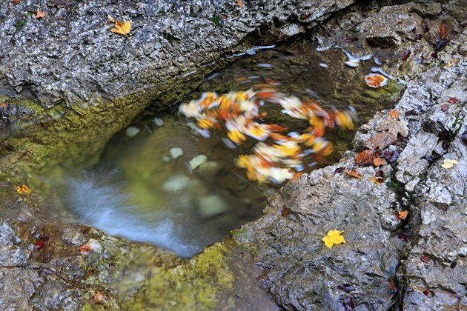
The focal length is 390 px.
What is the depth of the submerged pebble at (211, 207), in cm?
397.1
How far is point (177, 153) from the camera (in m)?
4.50
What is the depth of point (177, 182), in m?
4.19
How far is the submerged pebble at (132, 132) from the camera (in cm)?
473.8
